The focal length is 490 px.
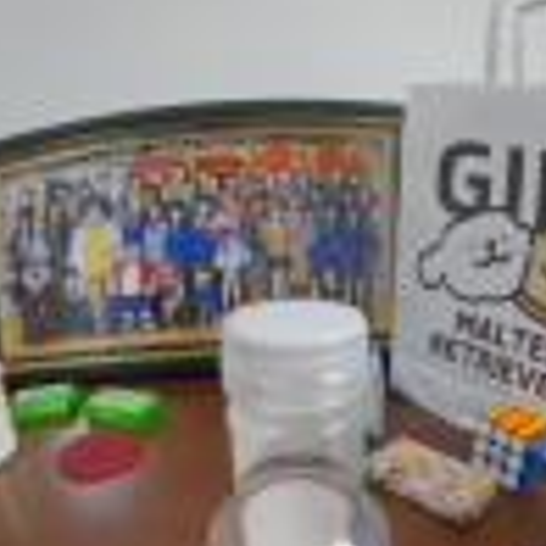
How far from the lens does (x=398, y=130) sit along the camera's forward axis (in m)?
0.596

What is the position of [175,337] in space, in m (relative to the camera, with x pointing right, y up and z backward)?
(-0.123, -0.076, -0.602)

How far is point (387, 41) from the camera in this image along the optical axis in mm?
650

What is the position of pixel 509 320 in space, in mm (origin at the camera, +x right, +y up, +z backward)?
(211, -34, -400)

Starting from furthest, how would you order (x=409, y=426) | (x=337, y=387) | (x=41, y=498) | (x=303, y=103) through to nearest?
(x=303, y=103)
(x=409, y=426)
(x=41, y=498)
(x=337, y=387)

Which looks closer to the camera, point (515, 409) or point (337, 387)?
point (337, 387)

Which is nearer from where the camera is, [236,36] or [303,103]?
[303,103]

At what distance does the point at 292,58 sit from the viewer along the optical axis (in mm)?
643

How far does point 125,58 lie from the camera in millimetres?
626

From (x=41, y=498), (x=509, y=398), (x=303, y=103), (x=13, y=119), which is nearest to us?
(x=41, y=498)

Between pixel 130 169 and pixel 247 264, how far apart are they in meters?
0.198

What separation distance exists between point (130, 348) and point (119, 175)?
0.223m

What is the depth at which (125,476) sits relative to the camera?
1.279 feet

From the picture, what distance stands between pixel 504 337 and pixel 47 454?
45.7cm

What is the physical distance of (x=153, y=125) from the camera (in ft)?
1.924

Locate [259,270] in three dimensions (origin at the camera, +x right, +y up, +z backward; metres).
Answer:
(-0.017, 0.004, -0.606)

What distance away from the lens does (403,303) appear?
505 mm

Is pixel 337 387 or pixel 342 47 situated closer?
pixel 337 387

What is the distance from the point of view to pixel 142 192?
603mm

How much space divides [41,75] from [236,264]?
16.76 inches

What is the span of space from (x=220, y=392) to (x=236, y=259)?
0.541 feet

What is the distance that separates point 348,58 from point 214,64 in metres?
0.183

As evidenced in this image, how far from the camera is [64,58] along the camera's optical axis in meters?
0.619
